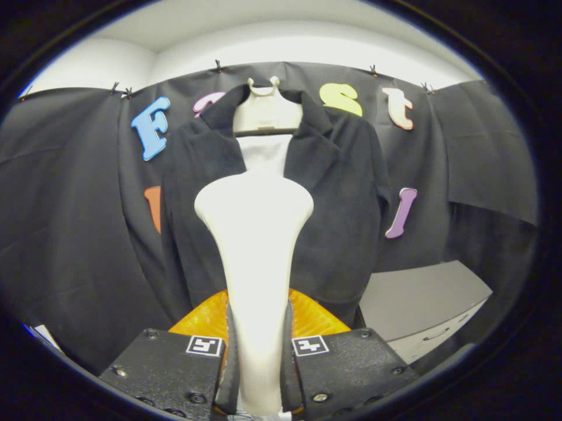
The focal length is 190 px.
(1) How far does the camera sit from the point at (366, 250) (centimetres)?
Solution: 30.3 cm
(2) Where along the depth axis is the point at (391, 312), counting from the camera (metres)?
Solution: 0.331 m
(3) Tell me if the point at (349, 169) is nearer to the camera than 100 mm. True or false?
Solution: false
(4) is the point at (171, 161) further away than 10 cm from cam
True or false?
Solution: true
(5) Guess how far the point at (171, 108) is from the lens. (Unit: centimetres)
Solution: 69.3 cm
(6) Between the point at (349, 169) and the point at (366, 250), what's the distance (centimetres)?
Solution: 16.3 cm
